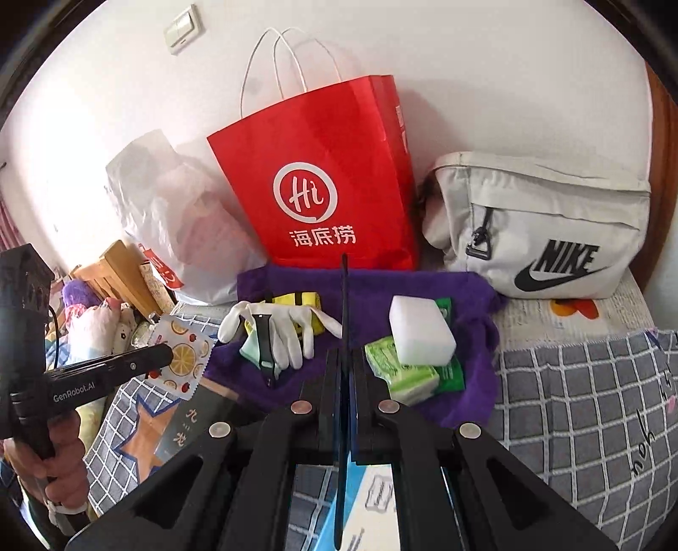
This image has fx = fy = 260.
1. So how far away from us is the surface at (x=260, y=310) in this picture? No need to be exact. Don't use digits.
Two hundred ninety-eight millimetres
2. Is the surface at (x=201, y=325) more in the foreground than the surface at (x=236, y=142)?
No
3. how far is the surface at (x=236, y=142) from the surface at (x=222, y=353) in real life
No need to be exact. Don't use digits.
Two hundred seventy-five millimetres
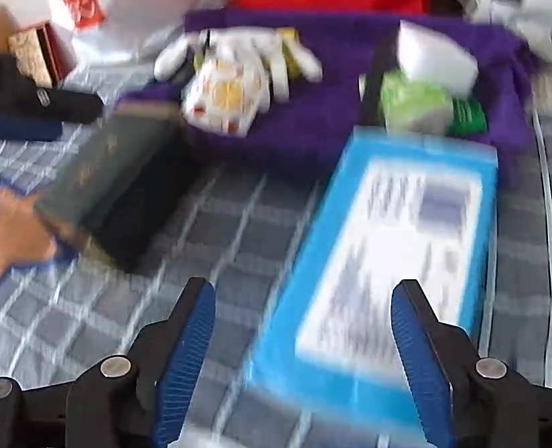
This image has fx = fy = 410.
4. So how far away from us is the surface at (x=254, y=100) in this picture? No need to be exact. Don't use digits.
Three hundred forty-two millimetres
5. Is the surface at (x=502, y=106) more in the foreground than the surface at (x=199, y=341)?
No
6. how far is the surface at (x=502, y=106) from the surface at (x=58, y=183) in real life
No need to be exact. Don't use digits.
Three hundred thirty-seven millimetres
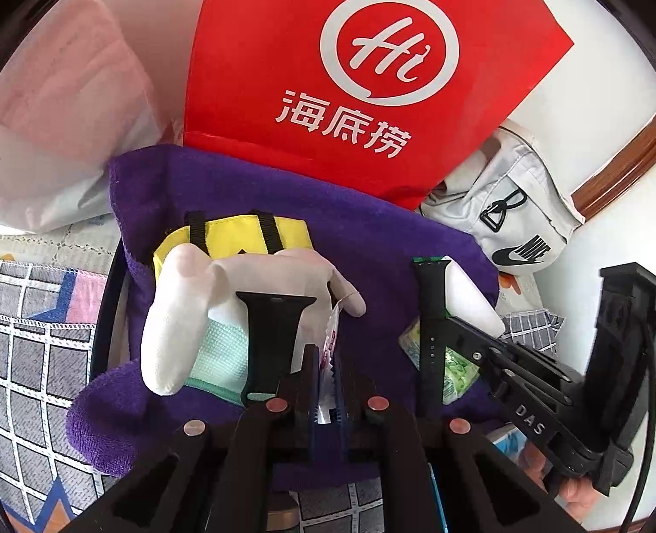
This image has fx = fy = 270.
7. So how far away from us is the surface at (x=349, y=342) in this picture? No need to be exact. Don't use digits.
One hundred eighty-five millimetres
8. Is the surface at (x=391, y=174) more in the foreground than the surface at (x=241, y=366)?
No
9. how far is the surface at (x=223, y=455) from the surface at (x=349, y=342) in real life
No need to be exact. Don't use digits.
One hundred thirty-five millimetres
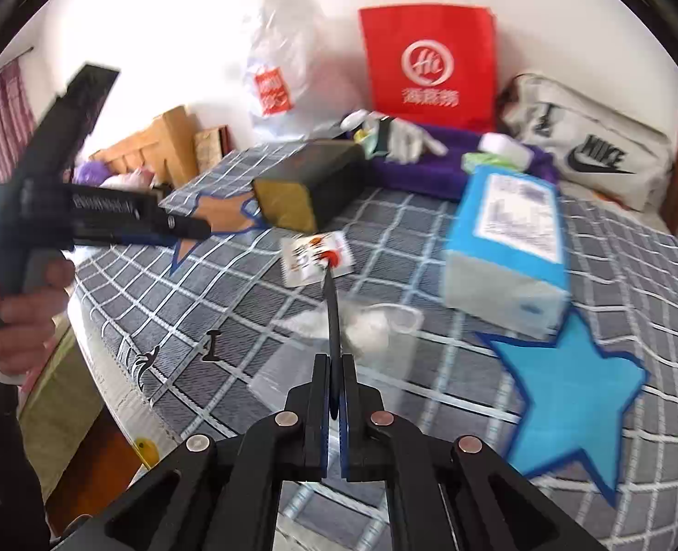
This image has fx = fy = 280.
10. So how far away from us is the surface at (x=368, y=121) in this picture? No need to be exact. Don't use digits.
Three hundred seventy-six millimetres
11. Is the surface at (x=330, y=173) more in the foreground than the surface at (x=119, y=139)?
Yes
12. how far is the surface at (x=115, y=219) from the surface at (x=330, y=173) in real life
No need to be exact. Don't use digits.
Two hundred nine millimetres
